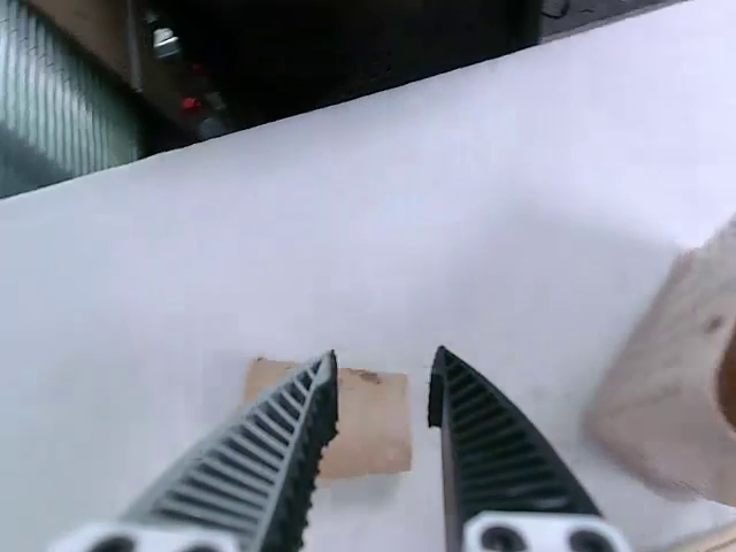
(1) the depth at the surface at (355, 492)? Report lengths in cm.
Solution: Maybe 30.5 centimeters.
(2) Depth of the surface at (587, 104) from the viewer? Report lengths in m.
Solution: Its depth is about 0.362 meters.
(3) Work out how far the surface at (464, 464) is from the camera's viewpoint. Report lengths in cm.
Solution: 9.4 centimeters from the camera.
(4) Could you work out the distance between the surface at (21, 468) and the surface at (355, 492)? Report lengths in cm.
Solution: Close to 22.5 centimeters.
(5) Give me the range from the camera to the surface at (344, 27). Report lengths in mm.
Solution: Close to 552 millimeters.
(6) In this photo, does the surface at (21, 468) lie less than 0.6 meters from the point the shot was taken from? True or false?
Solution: true
